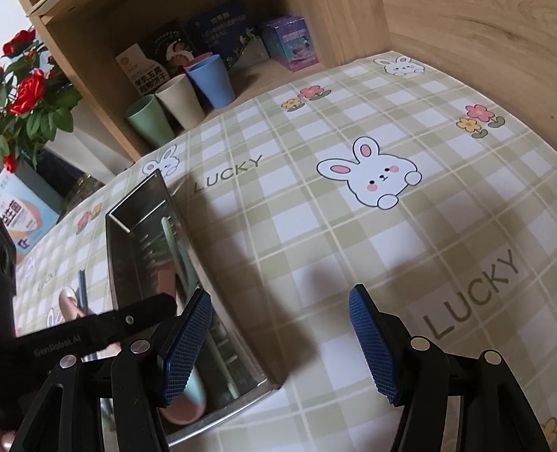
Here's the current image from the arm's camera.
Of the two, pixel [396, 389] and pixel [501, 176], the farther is pixel [501, 176].
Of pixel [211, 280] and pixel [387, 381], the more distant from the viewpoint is pixel [211, 280].
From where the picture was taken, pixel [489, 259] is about 5.9 in away.
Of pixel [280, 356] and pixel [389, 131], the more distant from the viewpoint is pixel [389, 131].
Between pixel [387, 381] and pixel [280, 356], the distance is 4.4 in.
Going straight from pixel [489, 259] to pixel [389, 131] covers 6.9 in.
